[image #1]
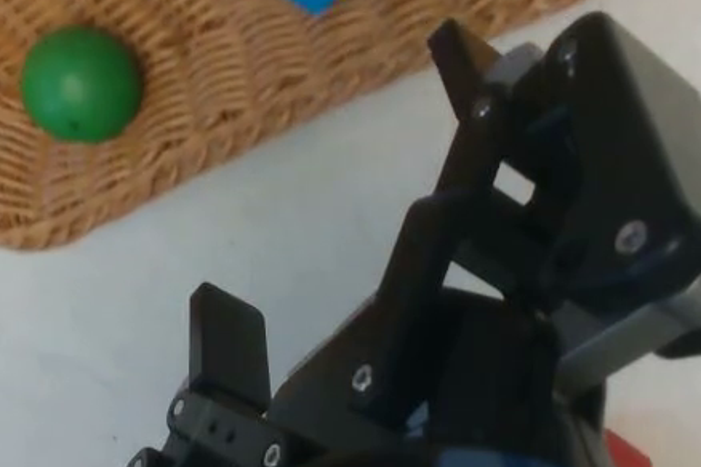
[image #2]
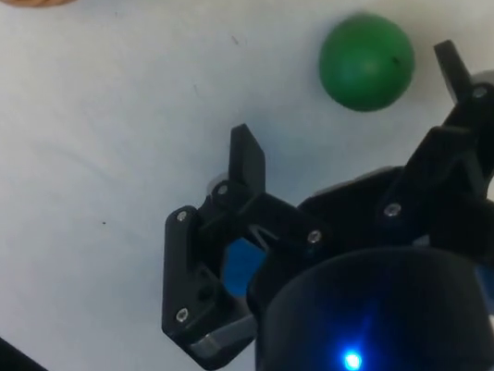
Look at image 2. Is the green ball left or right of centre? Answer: right
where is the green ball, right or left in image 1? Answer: left
